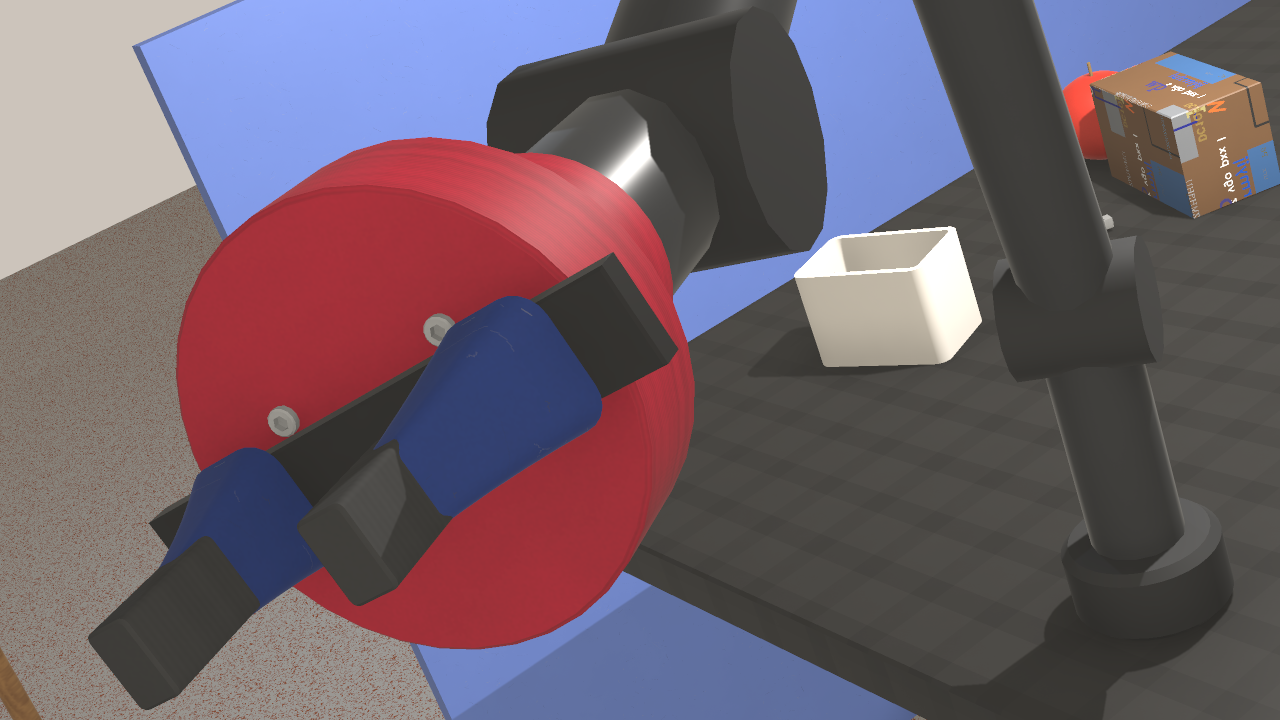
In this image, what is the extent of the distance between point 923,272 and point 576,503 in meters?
0.803

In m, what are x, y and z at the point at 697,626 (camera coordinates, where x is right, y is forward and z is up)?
(0.054, 1.626, -0.250)

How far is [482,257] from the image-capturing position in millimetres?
249

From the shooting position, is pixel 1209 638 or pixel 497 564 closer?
pixel 497 564

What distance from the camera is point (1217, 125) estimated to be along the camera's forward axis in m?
1.107

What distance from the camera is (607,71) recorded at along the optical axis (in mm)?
366

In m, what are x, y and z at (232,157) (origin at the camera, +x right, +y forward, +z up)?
(-0.309, 1.316, 0.154)

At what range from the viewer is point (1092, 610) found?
75.9 centimetres

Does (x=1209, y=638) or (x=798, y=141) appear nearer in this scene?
(x=798, y=141)

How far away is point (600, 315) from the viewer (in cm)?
24.0

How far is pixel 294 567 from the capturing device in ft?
0.859

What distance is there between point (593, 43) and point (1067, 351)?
835 millimetres

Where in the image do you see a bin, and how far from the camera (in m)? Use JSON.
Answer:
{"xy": [889, 300], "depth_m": 1.059}

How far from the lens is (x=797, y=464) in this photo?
3.306 feet

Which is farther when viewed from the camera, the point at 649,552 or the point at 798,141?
the point at 649,552

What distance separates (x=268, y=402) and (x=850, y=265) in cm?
88.6

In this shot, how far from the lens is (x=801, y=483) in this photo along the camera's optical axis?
98.6 cm

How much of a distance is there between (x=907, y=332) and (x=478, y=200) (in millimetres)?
834
